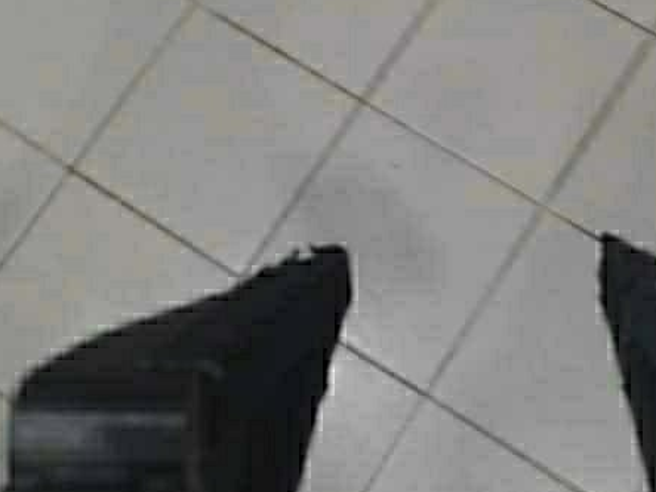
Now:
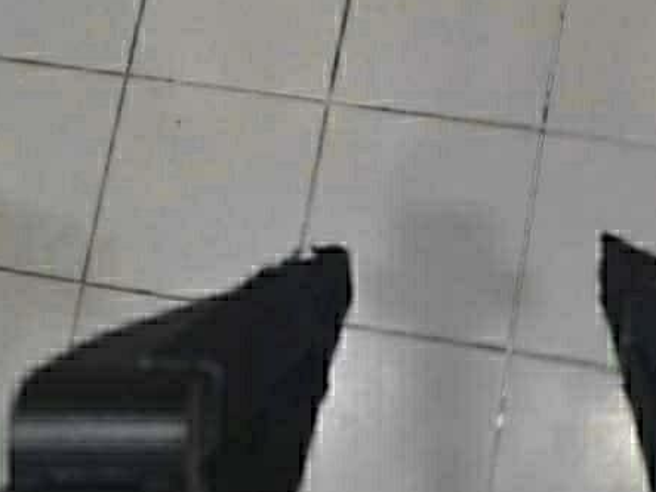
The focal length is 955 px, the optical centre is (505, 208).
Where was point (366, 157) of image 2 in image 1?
[559, 279]
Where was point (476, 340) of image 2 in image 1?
out of view
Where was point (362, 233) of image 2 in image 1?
[529, 350]
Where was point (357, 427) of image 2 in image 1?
out of view
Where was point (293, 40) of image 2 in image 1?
[531, 140]
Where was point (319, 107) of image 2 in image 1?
[532, 213]
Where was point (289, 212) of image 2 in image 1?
[467, 302]
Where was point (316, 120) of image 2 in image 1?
[524, 225]
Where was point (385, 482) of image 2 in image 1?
out of view
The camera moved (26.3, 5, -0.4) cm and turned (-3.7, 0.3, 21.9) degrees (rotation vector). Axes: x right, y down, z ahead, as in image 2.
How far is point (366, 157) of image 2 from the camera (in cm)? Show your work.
Same point in image 1: (559, 279)
Lens distortion: small
Corrected for the turn = (559, 279) rotated by (3.7, -0.3, -21.9) degrees = (565, 194)
Disparity in x = 565 − 366 = 199 px
Pixels from centre = 565 − 505 = 60 px
Depth = (focal length × move right − pixels from centre × move ahead) / disparity = (955 × 26.3 − 60 × (-0.4)) / 199 = (25116.5 − (-24)) / 199 = 25140.5 / 199 = 126.3 cm
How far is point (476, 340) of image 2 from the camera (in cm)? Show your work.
Same point in image 1: out of view, so can't triangulate
Depth ≈ 120.6 cm
